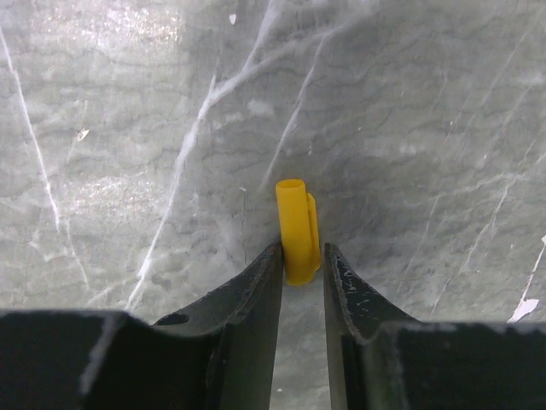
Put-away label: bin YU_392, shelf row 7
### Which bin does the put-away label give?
The label gives bin YU_392.

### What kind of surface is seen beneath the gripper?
It is a grey, marble-like surface with pale veins and a few white chips or marks.

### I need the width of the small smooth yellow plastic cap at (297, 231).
Around 1.5 centimeters.

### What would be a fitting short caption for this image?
Gripper fingers around a yellow cap

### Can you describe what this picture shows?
A small yellow pen-cap-like object with a clip along its side sits between the tips of two dark gripper fingers, above a grey veined surface.

